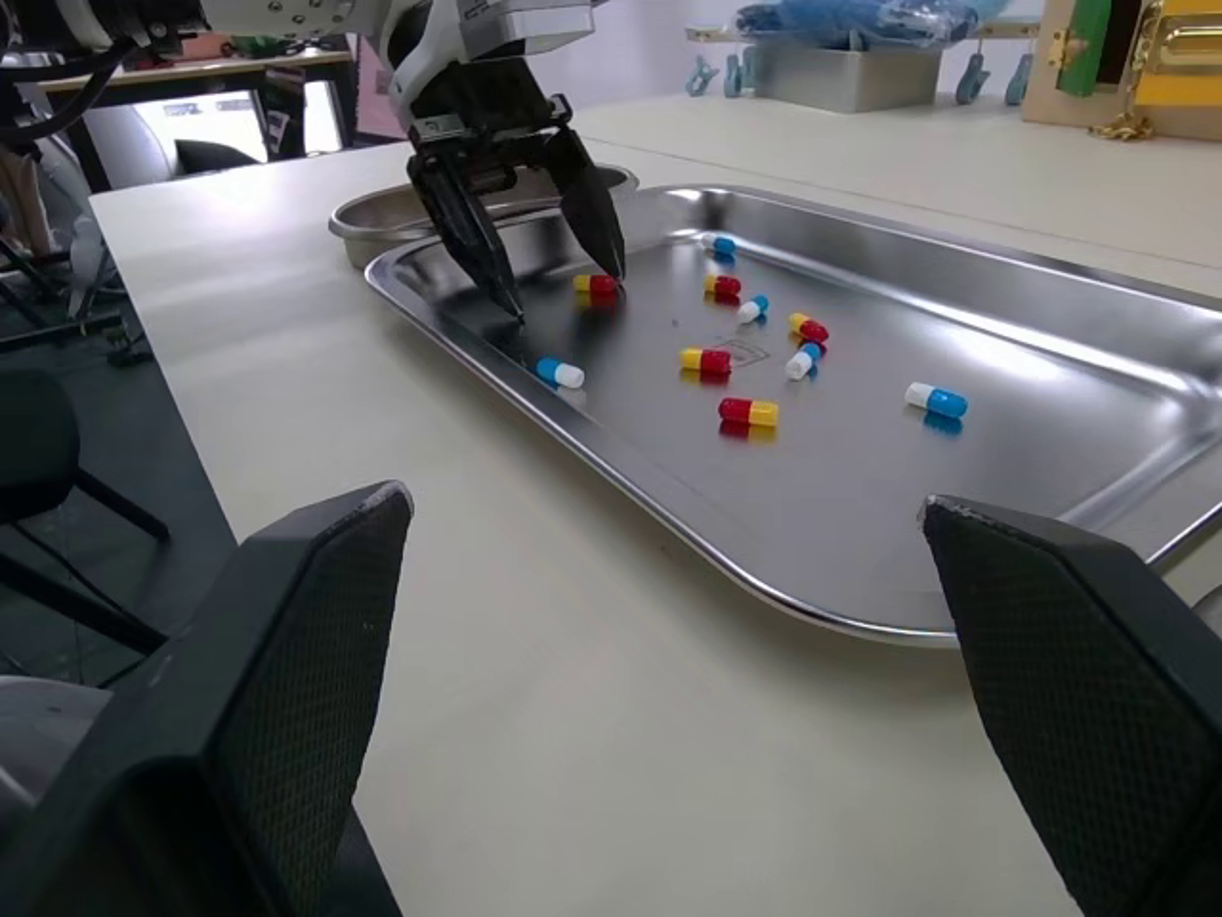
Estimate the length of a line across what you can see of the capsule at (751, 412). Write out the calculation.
True size ≈ 1.8 cm
Edge pixels: (720, 409), (777, 415)
Apparent size = √((777 − 720)² + (415 − 409)²) = 57 px
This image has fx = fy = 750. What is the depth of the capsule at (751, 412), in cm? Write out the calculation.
Distance = focal length × true size / apparent size = 750 × 1.8 / 57 = 23.7 cm
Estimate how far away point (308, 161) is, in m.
0.683
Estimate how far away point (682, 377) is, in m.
0.270
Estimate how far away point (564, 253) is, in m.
0.369
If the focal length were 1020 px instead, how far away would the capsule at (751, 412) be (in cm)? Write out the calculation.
Distance = focal length × true size / apparent size = 1020 × 1.8 / 57 = 32.2 cm
